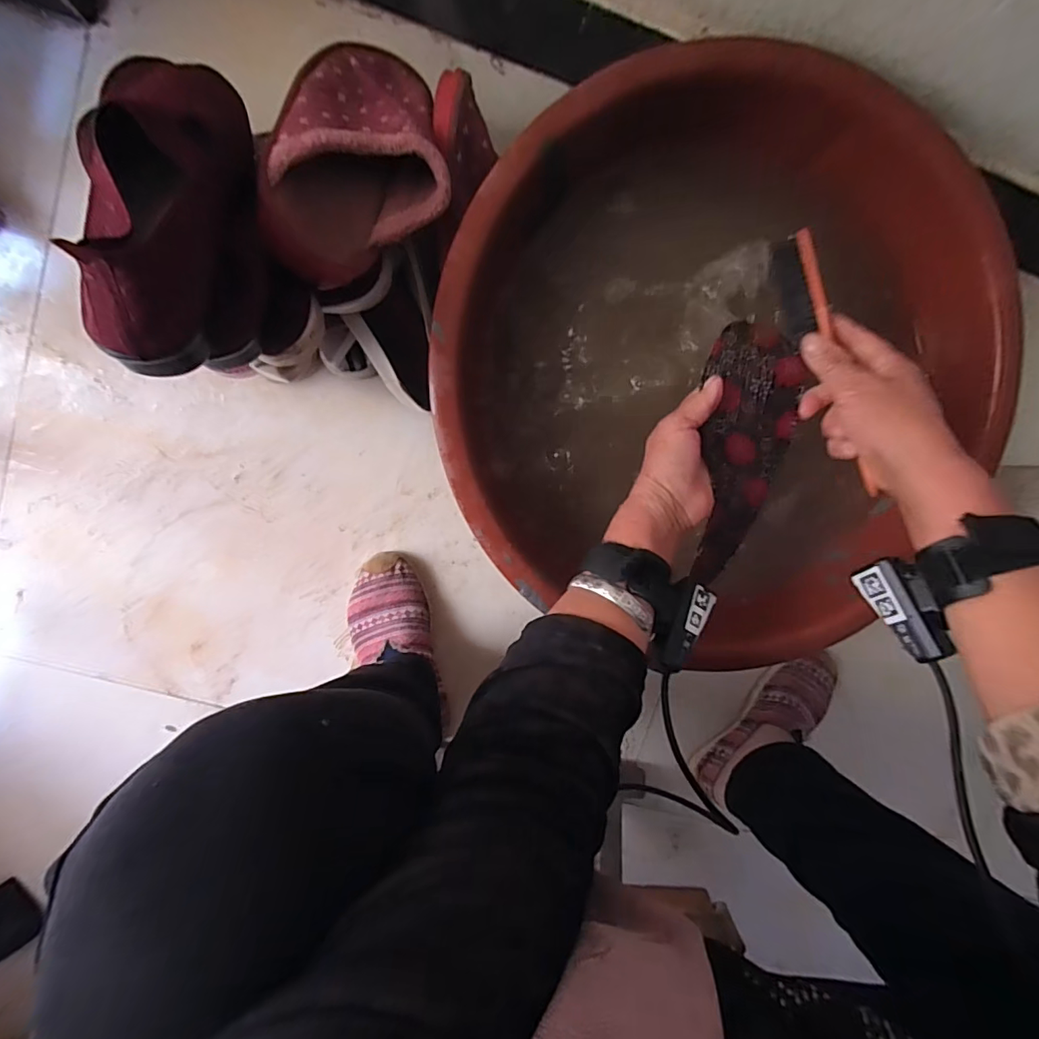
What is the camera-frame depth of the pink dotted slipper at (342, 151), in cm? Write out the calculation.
Edges: (341, 43), (341, 287)
Real size across the line of sight ≈ 21.0 cm
Size in the image = 287 - 43 = 244 px
Focal length ≈ 500 px
Distance from the camera = focal length * real size / size in the image = 500 * 21.0 / 244 = 43.0 cm
